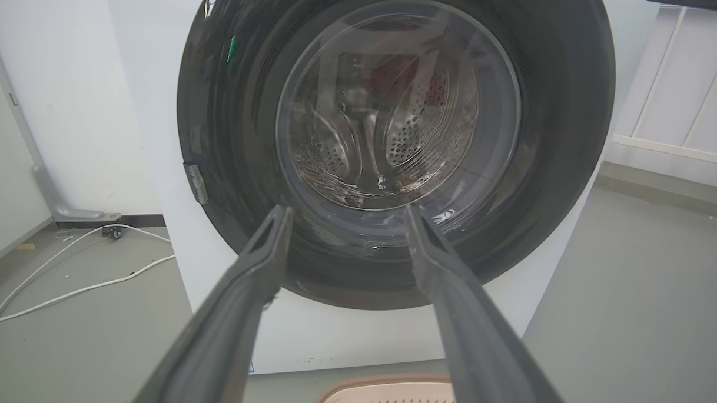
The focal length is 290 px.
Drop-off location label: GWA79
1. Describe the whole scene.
A two-fingered gripper points at the front of a white washing machine with a dark-rimmed, see-through door. The machine stands on a grey floor, with a white cable lying to the left and the edge of a pinkish-beige container showing at the bottom. Pale walls are visible in the background.
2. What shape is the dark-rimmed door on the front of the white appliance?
It is round.
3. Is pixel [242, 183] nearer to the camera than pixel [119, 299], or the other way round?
pixel [242, 183]
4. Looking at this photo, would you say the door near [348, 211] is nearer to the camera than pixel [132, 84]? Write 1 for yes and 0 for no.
0
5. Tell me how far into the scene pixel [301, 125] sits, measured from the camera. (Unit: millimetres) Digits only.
359
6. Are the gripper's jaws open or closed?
The gripper is open, with a clear gap between its two fingers.
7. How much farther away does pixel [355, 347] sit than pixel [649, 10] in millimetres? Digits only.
223
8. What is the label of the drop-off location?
GWA79
